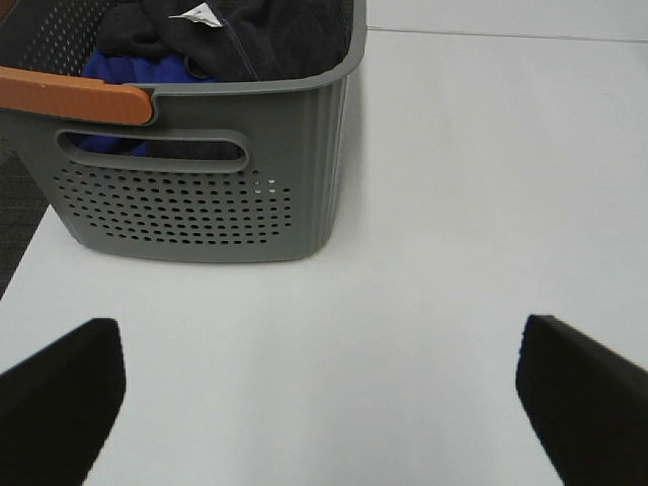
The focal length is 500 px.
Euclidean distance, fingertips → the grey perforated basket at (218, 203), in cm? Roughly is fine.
~26 cm
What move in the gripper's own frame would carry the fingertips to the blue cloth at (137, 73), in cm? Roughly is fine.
Left: 16 cm / up: 4 cm / forward: 35 cm
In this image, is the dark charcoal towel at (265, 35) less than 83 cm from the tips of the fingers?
Yes
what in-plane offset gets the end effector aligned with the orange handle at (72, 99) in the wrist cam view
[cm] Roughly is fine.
Left: 14 cm / up: 4 cm
